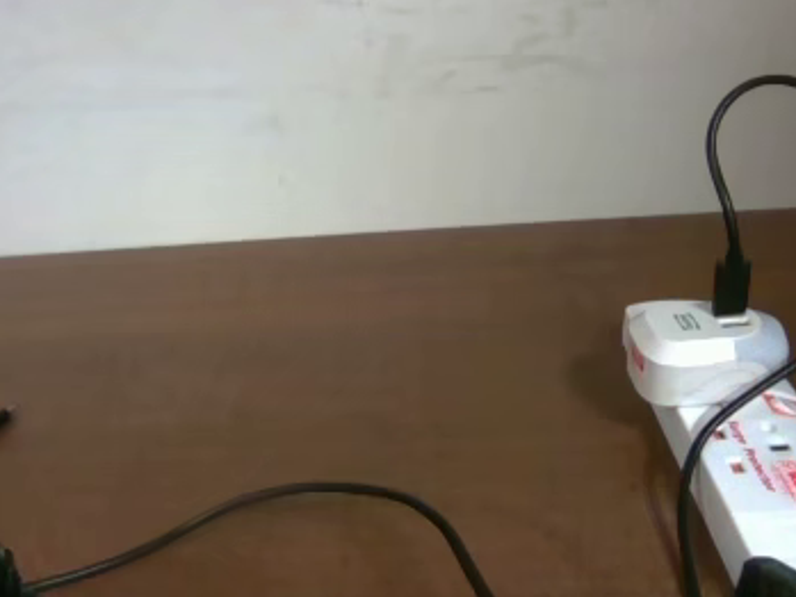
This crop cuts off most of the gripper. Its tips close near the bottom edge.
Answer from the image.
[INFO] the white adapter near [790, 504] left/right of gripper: right
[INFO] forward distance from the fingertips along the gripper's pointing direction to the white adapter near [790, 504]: 16.6 cm
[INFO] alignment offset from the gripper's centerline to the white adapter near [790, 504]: right 16.3 cm, down 12.0 cm
